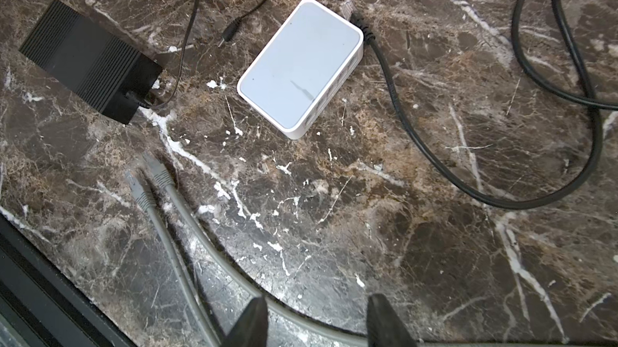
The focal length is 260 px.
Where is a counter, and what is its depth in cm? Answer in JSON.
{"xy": [349, 212], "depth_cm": 21.6}
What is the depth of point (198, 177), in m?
0.245
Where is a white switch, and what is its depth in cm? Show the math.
Position in the image: (300, 65)
Edge pixels: (263, 117), (341, 16)
Size in the image = sqrt((341 - 263)**2 + (117 - 16)**2) = 128 px
Physical size ~ 10.4 cm
Distance from the camera = focal length * physical size / size in the image = 260 * 10.4 / 128 = 21.1 cm
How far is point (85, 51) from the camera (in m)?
0.262
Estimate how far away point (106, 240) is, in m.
0.249
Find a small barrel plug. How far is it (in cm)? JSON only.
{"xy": [229, 32], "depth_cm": 26.3}
